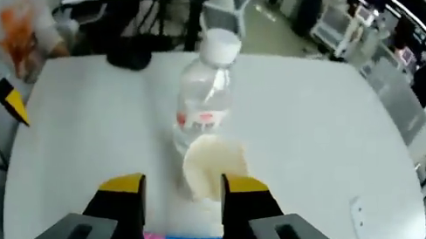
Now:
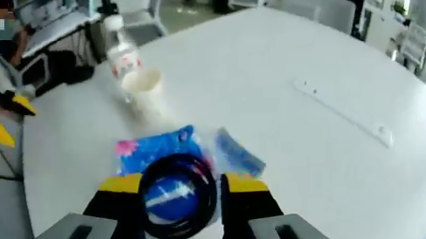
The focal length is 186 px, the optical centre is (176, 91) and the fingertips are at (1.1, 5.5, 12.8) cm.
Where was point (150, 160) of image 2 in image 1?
out of view
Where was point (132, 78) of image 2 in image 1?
[203, 144]
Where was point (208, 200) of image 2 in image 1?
out of view
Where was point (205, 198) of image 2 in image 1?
out of view
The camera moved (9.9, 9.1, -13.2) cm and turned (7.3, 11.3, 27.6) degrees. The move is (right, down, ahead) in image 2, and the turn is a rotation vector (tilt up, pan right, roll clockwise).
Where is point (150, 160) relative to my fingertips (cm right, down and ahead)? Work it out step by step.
Same point in image 1: out of view, so can't triangulate
Estimated depth ~ 24.7 cm
Right of the camera ~ -3.7 cm
Down from the camera ~ 9.6 cm
Offset = (right, down, depth) - fingertips = (-3.7, 9.6, 24.7) - (1.1, 5.5, 12.8) = (-4.8, 4.1, 11.9) cm
Between the fingers? no
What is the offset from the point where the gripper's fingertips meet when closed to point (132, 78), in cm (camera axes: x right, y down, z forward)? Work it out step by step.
Same point in image 1: (203, 144)
Lens distortion: small
With the camera's turn undone = (203, 144) rotated by (-7.3, -11.3, -27.6) degrees = (195, 158)
Disparity in y = 158 - 78 = 80 px
Pixels from centre = 158 - 91 = 67 px
Depth = (focal length * move down - pixels from centre * move ahead) / disparity = (186 * 9.1 - 67 * (-13.2)) / 80 = (1692.6 - (-884.4)) / 80 = 2577 / 80 = 32.2 cm
Right of the camera ~ -7.8 cm
Down from the camera ~ -2.3 cm
Offset = (right, down, depth) - fingertips = (-7.8, -2.3, 32.2) - (1.1, 5.5, 12.8) = (-8.9, -7.8, 19.4) cm
Between the fingers? no
